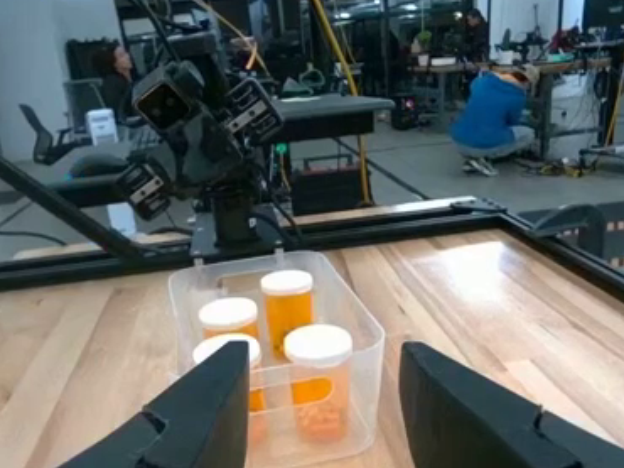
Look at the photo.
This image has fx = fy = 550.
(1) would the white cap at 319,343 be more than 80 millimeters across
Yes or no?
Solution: No.
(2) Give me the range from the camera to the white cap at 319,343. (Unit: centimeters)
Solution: Approximately 35.3 centimeters.
